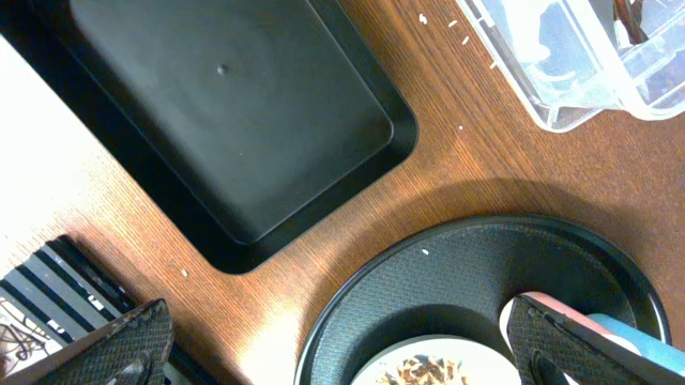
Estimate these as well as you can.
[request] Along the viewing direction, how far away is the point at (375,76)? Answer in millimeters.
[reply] about 271 mm
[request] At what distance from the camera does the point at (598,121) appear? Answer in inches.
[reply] about 11.9 in
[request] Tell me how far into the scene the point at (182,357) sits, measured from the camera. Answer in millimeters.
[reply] about 301 mm
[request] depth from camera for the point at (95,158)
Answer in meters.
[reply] about 0.283 m
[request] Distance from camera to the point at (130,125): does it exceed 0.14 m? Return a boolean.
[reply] true
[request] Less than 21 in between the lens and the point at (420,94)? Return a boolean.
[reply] true
